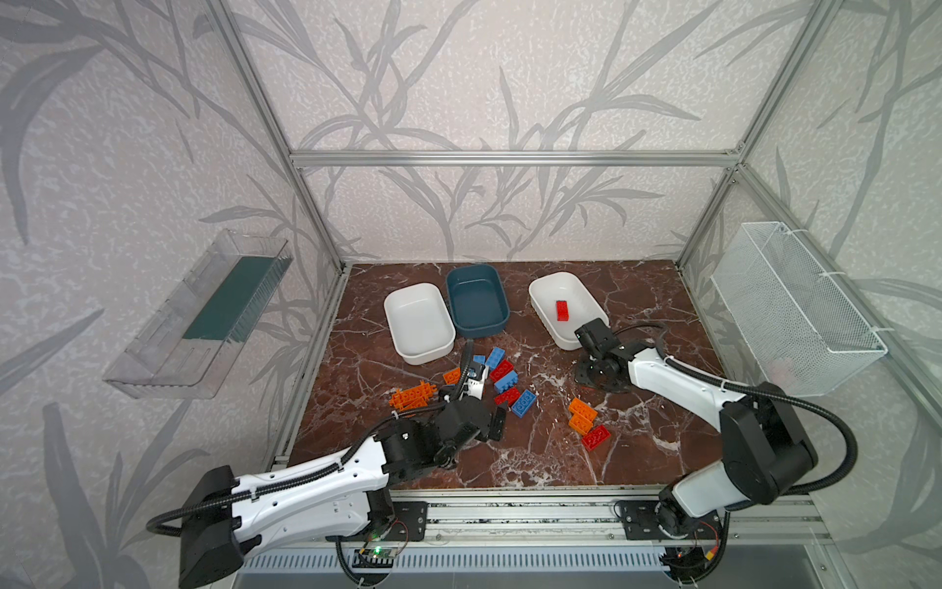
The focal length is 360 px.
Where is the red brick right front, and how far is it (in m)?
(591, 440), 0.845 m
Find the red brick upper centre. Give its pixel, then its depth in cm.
(505, 366), 96.4 cm
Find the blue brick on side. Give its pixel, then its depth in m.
(504, 383), 0.925 m
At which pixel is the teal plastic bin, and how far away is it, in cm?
(480, 300), 109.9 cm
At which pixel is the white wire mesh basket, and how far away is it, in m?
(818, 348), 0.616 m
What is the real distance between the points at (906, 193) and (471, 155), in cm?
85.6
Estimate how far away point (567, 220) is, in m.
1.144
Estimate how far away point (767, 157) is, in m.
0.899
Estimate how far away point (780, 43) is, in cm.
77.9
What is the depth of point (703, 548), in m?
0.723
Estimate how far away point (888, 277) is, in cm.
62.9
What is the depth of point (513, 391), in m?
0.923
